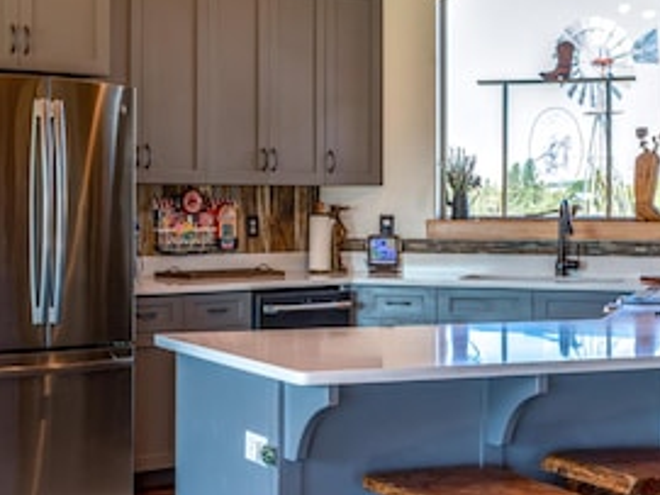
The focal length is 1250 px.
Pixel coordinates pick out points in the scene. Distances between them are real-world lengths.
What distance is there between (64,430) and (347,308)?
1767 millimetres

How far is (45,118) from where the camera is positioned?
15.4 ft

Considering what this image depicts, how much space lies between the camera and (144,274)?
593 centimetres

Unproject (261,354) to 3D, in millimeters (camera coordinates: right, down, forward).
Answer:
(-156, 243, 2865)

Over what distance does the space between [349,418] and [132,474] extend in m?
2.38

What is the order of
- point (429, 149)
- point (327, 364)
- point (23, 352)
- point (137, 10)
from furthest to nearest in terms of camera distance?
point (429, 149) > point (137, 10) > point (23, 352) > point (327, 364)

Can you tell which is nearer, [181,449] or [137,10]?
[181,449]

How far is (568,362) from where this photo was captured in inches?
114

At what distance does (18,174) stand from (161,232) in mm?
1496

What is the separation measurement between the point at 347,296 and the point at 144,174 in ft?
3.84

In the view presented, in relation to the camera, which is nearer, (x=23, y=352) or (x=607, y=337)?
(x=607, y=337)

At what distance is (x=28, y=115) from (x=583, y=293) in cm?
264

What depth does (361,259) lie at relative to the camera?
21.9 feet

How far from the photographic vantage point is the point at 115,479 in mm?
4999

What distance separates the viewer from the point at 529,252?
6.49 metres

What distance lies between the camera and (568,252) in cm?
641

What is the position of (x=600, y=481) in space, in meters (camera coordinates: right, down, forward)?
(0.59, 0.51, 2.89)

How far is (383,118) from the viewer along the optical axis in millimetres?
6655

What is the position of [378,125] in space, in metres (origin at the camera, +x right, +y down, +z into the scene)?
(0.25, -0.64, 6.60)

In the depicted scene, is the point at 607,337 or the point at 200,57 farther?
the point at 200,57

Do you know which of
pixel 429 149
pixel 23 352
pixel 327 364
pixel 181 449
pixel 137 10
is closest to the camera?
pixel 327 364

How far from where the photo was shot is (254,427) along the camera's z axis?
2929 mm

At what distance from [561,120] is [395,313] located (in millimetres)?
1391
